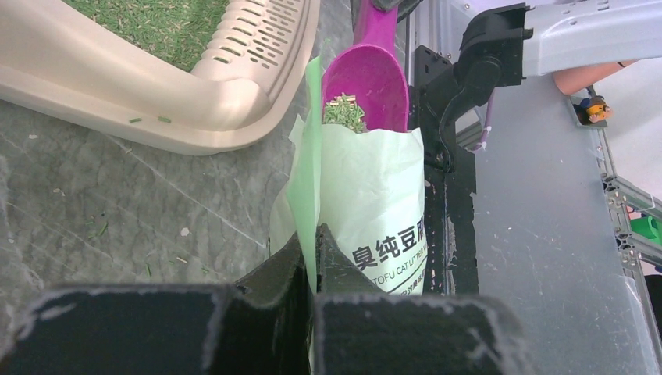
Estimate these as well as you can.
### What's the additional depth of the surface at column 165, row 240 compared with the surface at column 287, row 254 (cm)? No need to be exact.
Around 17 centimetres

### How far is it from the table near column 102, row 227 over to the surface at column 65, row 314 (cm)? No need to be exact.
Around 27 centimetres

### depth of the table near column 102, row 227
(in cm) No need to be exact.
Around 26 centimetres

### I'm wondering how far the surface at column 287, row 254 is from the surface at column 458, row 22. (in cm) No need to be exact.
Around 64 centimetres

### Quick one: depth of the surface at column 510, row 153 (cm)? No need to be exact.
Around 55 centimetres

